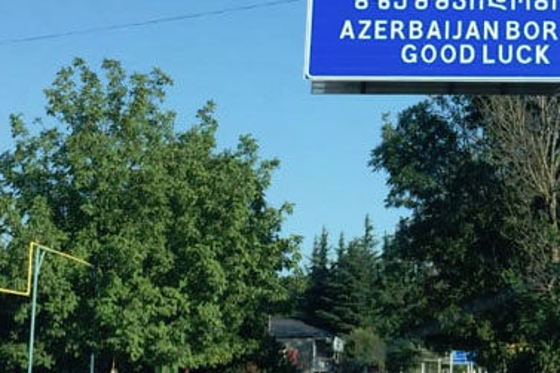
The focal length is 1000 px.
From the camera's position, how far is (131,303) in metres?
35.8

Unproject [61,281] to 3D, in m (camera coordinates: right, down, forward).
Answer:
(-7.67, 3.34, 35.74)

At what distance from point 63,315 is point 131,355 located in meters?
2.80

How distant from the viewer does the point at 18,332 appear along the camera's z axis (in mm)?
38916

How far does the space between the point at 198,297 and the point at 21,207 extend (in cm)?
748

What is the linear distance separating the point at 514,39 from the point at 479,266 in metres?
21.8

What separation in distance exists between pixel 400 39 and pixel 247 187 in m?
25.6

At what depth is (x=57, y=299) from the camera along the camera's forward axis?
35.7 meters

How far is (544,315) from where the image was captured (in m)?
19.2

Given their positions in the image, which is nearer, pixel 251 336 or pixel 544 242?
pixel 544 242

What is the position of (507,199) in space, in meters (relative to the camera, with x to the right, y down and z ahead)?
(7.79, 0.46, 34.02)

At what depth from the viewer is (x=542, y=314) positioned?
19.3 m

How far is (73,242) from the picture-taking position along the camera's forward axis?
37.3 meters

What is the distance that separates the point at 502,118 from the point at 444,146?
5603 mm

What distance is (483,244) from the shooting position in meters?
36.7

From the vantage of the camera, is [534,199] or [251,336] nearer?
[534,199]

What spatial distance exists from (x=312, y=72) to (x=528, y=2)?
12.2 feet

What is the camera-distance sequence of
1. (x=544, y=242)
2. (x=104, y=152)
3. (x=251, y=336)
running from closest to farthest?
(x=544, y=242) < (x=104, y=152) < (x=251, y=336)

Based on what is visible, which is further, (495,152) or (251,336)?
(251,336)

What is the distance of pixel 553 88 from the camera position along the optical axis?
16456 mm

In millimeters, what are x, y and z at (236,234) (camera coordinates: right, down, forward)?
(-1719, 1903, 40292)

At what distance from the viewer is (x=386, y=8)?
1637 centimetres

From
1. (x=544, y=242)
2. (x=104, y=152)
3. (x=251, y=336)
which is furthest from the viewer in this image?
(x=251, y=336)
